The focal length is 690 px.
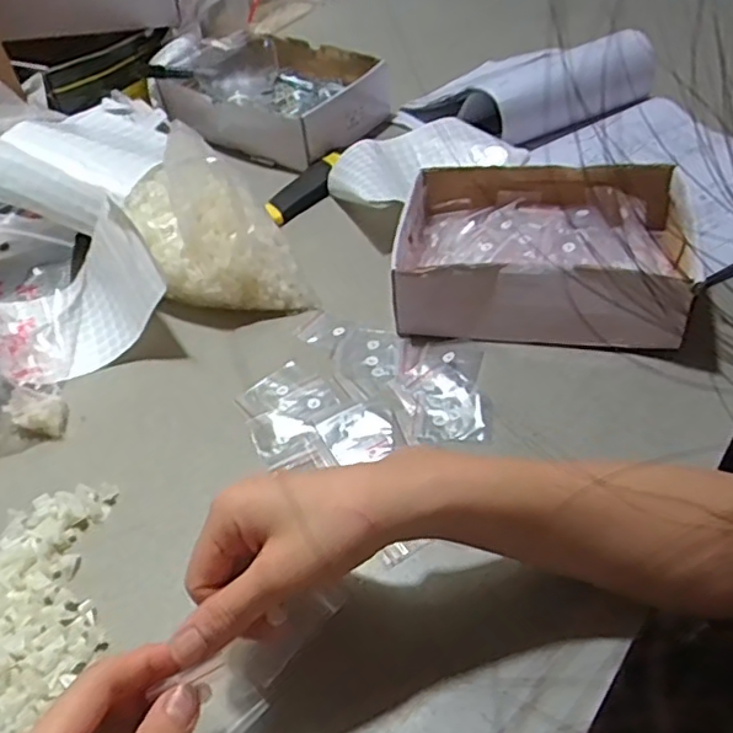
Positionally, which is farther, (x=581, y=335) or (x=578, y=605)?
(x=581, y=335)

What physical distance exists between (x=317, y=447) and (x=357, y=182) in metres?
0.287

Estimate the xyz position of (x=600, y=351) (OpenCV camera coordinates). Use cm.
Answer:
(18.3, -1.2, 53.8)

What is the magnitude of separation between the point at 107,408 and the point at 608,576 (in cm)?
39.0

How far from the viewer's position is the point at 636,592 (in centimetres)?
37.8

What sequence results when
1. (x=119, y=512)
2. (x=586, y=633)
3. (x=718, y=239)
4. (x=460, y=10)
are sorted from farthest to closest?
(x=460, y=10), (x=718, y=239), (x=119, y=512), (x=586, y=633)

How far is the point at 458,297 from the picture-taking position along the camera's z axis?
53.9 centimetres

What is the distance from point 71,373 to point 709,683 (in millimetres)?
548

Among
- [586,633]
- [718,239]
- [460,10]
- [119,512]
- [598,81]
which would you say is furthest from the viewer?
[460,10]

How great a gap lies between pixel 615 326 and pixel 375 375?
0.616 feet

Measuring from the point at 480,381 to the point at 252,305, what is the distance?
0.209 m

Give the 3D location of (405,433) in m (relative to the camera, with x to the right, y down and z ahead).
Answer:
(0.028, 0.049, 0.501)

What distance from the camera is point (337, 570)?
1.079 feet

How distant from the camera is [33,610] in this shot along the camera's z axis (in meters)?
0.424

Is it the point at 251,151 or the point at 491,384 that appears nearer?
the point at 491,384

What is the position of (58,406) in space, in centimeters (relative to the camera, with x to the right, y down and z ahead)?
(-23.8, 3.1, 53.3)

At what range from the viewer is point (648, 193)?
1.935ft

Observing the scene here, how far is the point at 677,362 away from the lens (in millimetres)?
515

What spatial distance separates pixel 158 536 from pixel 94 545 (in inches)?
1.65

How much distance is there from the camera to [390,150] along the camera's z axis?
729 mm

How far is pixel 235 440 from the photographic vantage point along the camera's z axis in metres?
0.514

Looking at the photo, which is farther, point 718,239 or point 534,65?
point 534,65

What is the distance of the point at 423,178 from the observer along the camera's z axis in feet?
2.057
